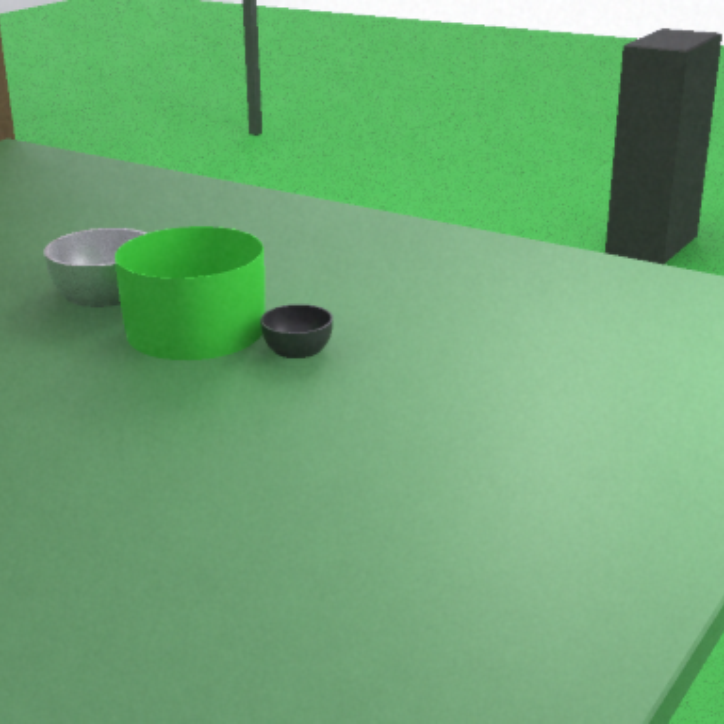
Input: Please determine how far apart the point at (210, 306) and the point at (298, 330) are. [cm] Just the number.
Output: 9.0
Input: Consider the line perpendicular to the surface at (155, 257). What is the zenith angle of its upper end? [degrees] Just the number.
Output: 89
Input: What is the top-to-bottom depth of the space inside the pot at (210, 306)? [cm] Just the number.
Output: 6.8
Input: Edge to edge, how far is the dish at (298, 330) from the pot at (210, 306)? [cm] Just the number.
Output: 0.6
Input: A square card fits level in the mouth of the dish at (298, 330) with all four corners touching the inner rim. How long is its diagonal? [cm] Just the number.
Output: 5.5
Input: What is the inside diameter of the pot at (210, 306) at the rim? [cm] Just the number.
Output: 12.0
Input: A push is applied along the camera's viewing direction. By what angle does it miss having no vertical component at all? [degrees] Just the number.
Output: 26
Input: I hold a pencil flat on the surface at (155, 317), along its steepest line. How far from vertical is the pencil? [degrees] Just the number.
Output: 2
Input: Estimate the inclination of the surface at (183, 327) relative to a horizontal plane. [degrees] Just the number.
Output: 88
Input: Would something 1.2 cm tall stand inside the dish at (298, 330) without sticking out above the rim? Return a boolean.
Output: True
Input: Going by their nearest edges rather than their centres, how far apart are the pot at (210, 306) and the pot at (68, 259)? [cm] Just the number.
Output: 2.0
